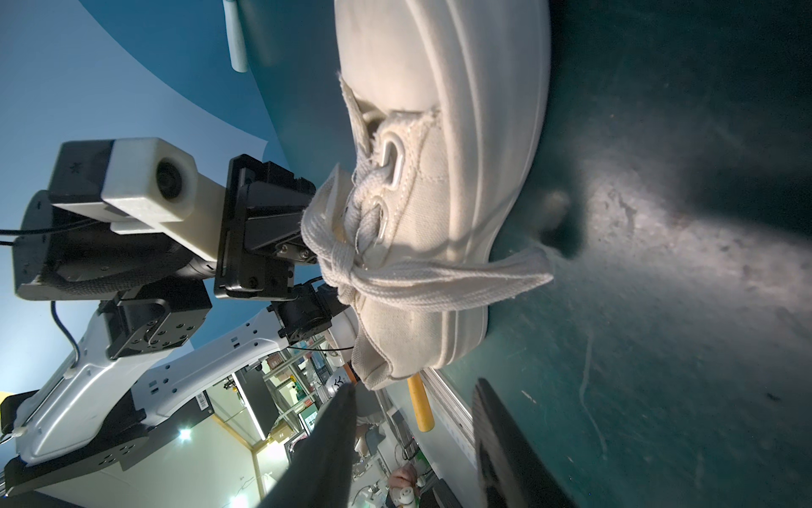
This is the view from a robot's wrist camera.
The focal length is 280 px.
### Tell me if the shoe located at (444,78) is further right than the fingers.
yes

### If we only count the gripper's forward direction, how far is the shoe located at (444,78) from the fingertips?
About 0.033 meters along the axis.

